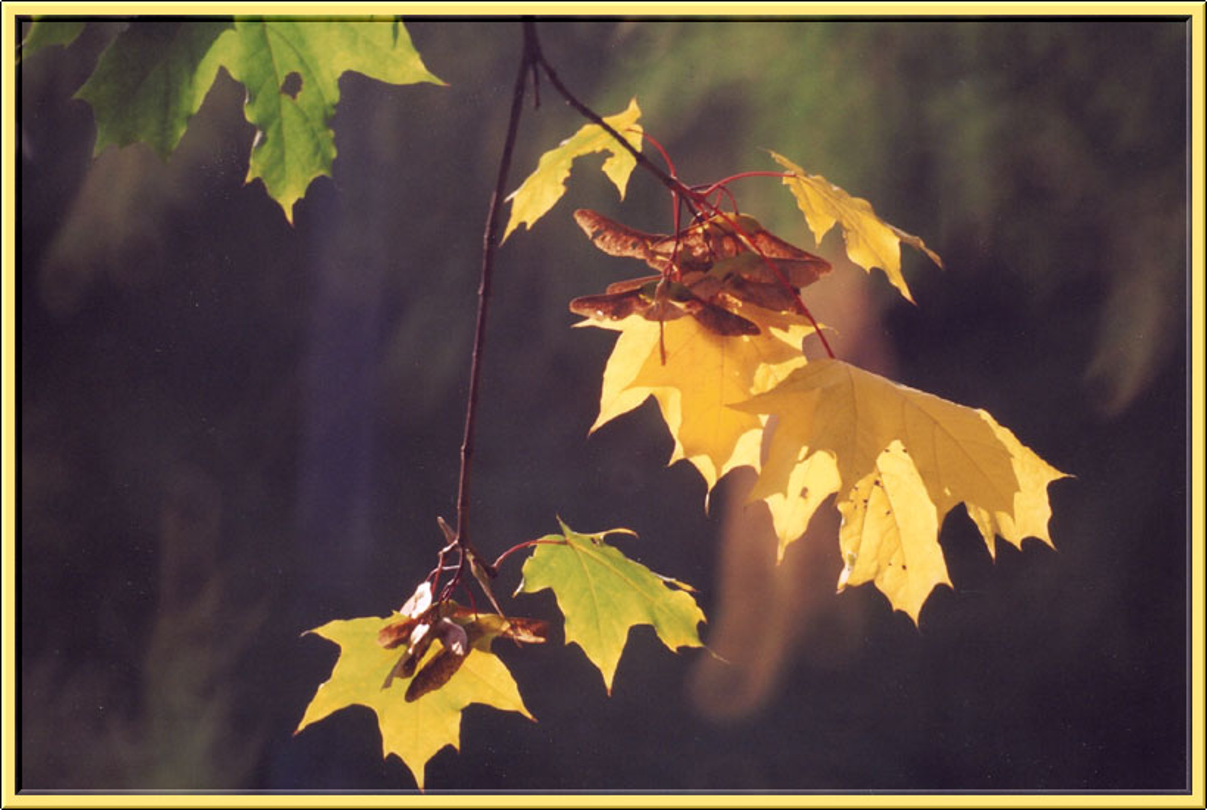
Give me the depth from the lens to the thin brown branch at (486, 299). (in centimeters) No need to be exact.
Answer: 40
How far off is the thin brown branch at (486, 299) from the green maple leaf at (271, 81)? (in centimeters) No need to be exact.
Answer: 11
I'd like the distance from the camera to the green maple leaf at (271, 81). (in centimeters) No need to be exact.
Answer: 44
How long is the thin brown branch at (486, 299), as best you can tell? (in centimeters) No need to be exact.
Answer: 18
